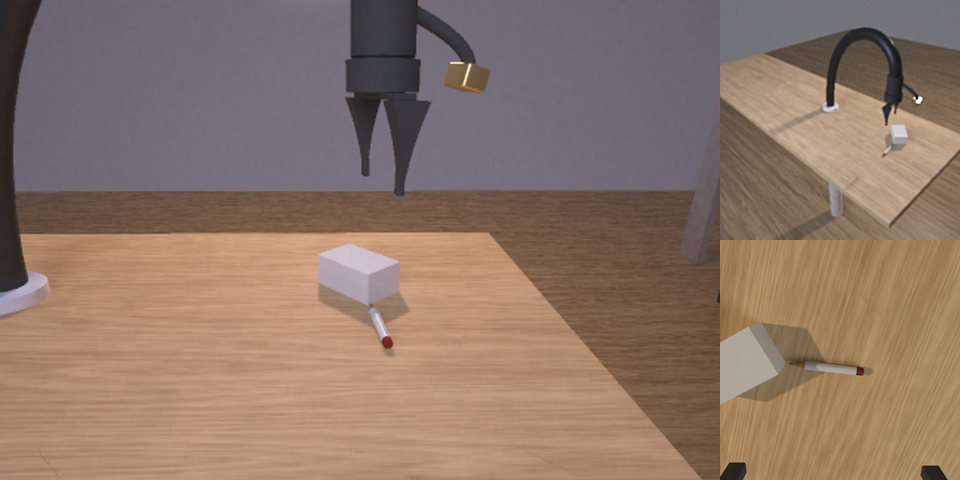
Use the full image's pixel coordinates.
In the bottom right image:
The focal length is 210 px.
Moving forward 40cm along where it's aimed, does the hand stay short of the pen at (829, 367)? No
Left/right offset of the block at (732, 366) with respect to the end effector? Left 11.0cm
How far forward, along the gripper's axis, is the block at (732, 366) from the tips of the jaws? 12.3cm
